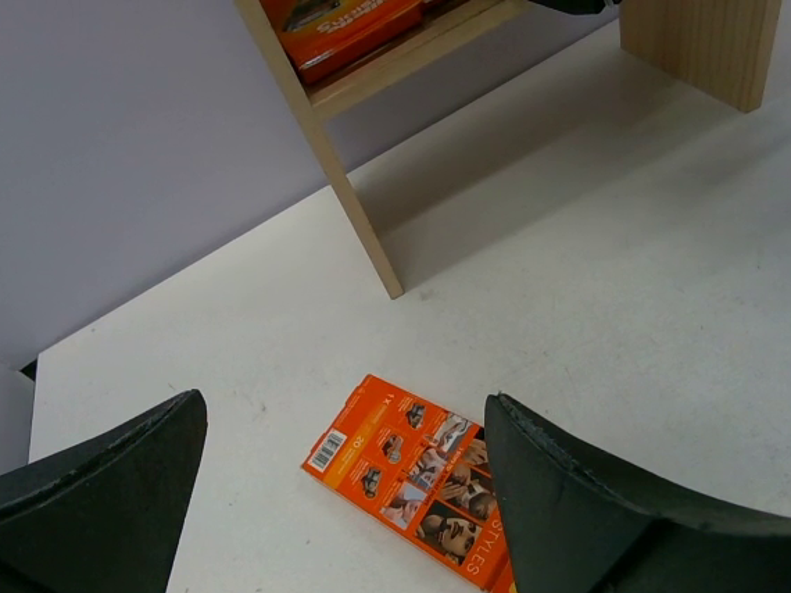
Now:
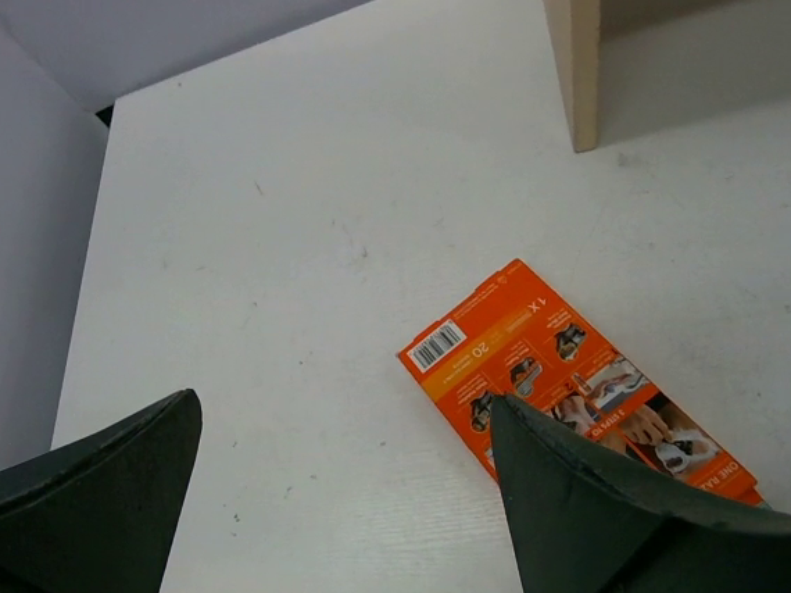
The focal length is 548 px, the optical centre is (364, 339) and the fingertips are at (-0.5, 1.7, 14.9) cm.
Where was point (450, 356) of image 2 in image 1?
[339, 453]
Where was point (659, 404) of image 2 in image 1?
[482, 435]
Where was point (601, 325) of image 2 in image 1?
[434, 398]
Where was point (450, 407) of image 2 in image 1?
[347, 488]
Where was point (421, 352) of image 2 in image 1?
[317, 458]
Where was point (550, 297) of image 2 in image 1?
[395, 391]
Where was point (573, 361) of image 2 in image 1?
[422, 427]
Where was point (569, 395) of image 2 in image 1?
[425, 450]
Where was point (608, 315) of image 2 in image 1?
[438, 392]
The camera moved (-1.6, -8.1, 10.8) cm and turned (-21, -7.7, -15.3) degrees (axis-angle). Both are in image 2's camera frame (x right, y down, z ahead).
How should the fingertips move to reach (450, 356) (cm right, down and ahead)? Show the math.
In image 1: (339, 453)
Lens distortion: small
Without the rotation = (339, 453) rotated by (21, 7.7, 15.3) degrees = (411, 251)
Disparity in y = 251 - 356 = -105 px
Pixels from centre = 251 - 339 = -88 px
Depth = (focal length · move down - pixels from centre · move ahead) / disparity = (548 · (-8.1) - (-88) · 10.8) / (-105) = (-4438.8 - (-950.4)) / (-105) = -3488.4 / (-105) = 33.2 cm
Right of the camera = (x - centre x) · depth / focal length = (450 - 364) · 33.2 / 548 = 5.2 cm
Down from the camera = (y - centre y) · depth / focal length = (356 - 339) · 33.2 / 548 = 1.0 cm
Offset = (right, down, depth) - fingertips = (5.2, 1.0, 33.2) - (-0.5, 1.7, 14.9) = (5.7, -0.7, 18.3) cm
If I closed now, would that point be between the fingertips? no
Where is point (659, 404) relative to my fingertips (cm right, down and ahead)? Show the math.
In image 1: (482, 435)
Lens distortion: small
Without the rotation = (482, 435) rotated by (21, 7.7, 15.3) degrees = (557, 273)
Disparity in y = 273 - 404 = -131 px
Pixels from centre = 273 - 339 = -66 px
Depth = (focal length · move down - pixels from centre · move ahead) / disparity = (548 · (-8.1) - (-66) · 10.8) / (-131) = (-4438.8 - (-712.8)) / (-131) = -3726 / (-131) = 28.4 cm
Right of the camera ≈ 15.4 cm
Down from the camera ≈ 3.4 cm
Offset = (right, down, depth) - fingertips = (15.4, 3.4, 28.4) - (-0.5, 1.7, 14.9) = (15.9, 1.7, 13.5) cm
If I closed now, would that point be between the fingertips? no
